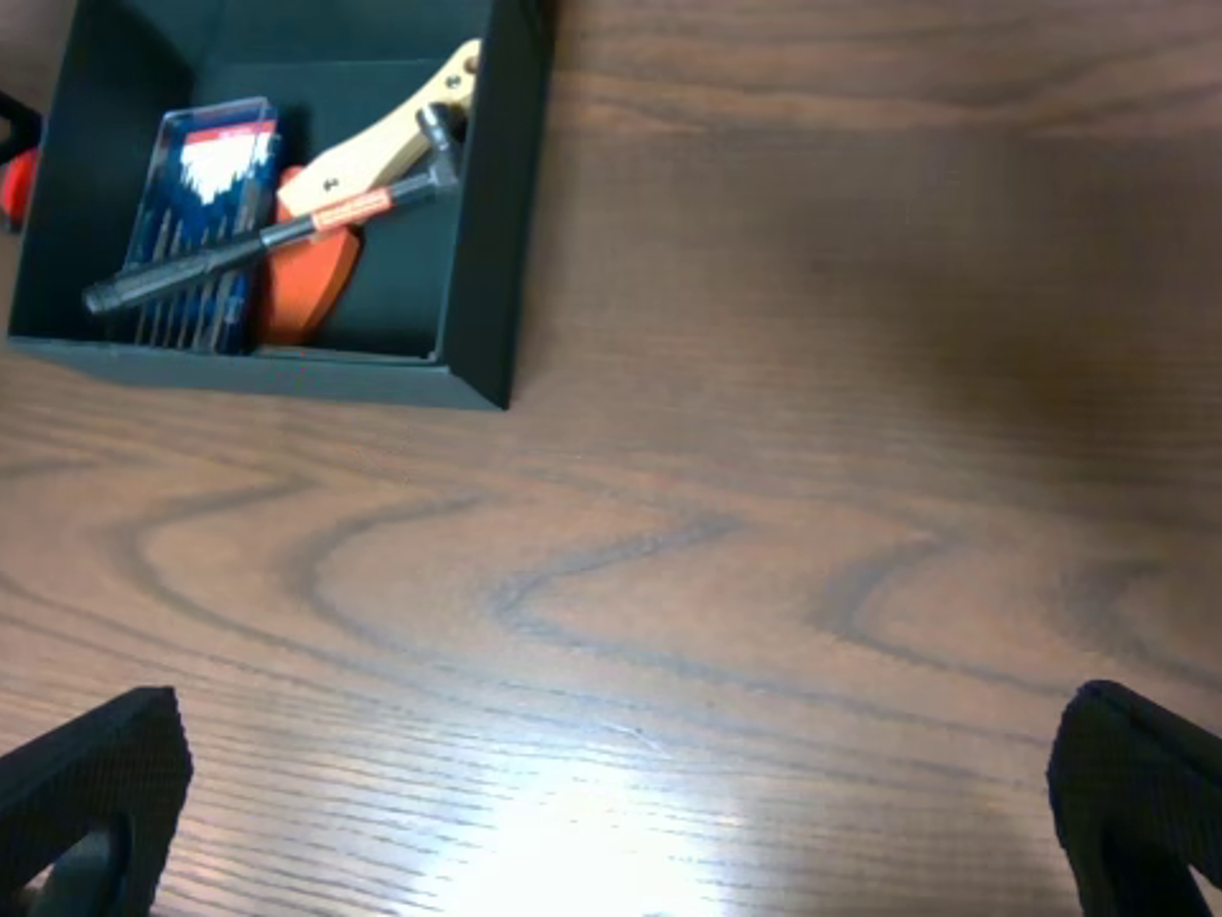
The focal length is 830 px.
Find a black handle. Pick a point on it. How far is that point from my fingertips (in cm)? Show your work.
Where the fingertips would meet: pixel (571, 758), depth ≈ 9.5 cm
Black handle: pixel (141, 284), depth ≈ 37.5 cm
Forward = object depth - fingertip depth = 37.5 - 9.5 = 28.0 cm
Right of the fingertips ≈ -19.7 cm
Down from the fingertips ≈ -11.3 cm
Distance = √(forward² + right² + down²) = √(28.0² + (-19.7)² + (-11.3)²) = 36.1 cm
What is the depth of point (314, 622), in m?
0.371
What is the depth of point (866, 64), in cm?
37.0
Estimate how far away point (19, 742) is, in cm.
38.9
